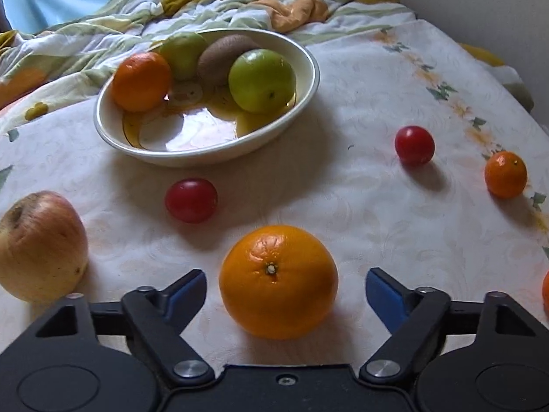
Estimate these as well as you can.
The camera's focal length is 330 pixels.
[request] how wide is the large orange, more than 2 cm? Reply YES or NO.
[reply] YES
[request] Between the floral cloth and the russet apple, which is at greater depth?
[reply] The floral cloth sits farther back.
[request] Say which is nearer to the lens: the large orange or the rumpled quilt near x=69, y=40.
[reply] The nearer one is the large orange.
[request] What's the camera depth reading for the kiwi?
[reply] The kiwi sits about 25.7 cm away.
